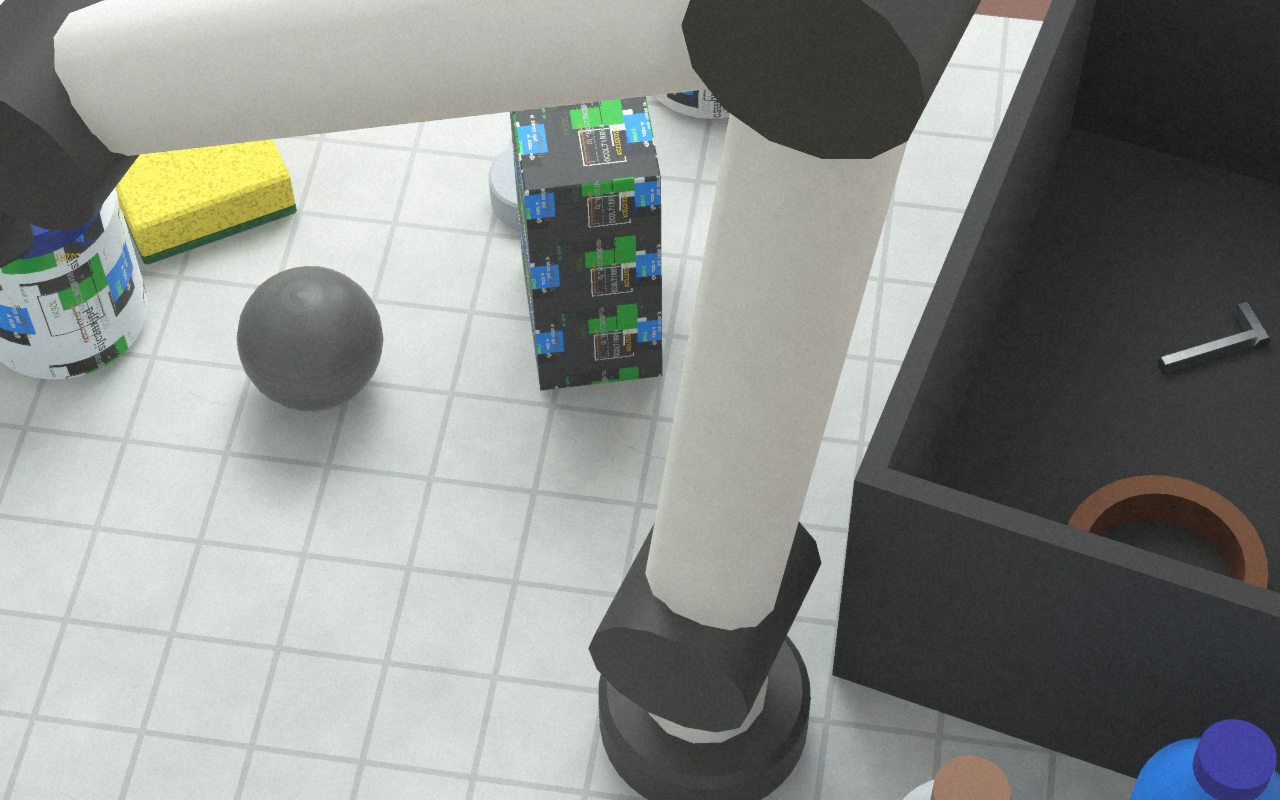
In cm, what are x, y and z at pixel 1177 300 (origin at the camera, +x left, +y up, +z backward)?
(-28.1, 5.2, -126.0)

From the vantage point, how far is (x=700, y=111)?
52.27 inches

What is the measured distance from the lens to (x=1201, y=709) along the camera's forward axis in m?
1.038

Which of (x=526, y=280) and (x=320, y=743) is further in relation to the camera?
(x=526, y=280)

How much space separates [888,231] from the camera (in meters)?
1.292

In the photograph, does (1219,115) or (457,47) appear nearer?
(457,47)

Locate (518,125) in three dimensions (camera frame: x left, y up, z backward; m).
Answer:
(0.057, 0.128, -1.127)

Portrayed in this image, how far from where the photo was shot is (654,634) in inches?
38.89

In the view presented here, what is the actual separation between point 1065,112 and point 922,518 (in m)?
0.357

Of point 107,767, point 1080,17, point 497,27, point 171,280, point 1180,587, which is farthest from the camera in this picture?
point 171,280

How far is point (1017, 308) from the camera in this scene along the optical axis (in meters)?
1.258

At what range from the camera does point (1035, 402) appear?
1224mm

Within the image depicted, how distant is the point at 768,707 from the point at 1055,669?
0.130 m

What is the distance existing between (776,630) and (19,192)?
357 millimetres

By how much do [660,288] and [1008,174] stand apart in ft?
0.597

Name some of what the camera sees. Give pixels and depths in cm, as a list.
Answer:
- ball (310, 338): 117.5 cm
- sponge (203, 196): 127.0 cm

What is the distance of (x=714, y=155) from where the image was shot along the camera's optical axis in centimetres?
132.4

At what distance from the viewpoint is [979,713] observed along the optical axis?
1115mm
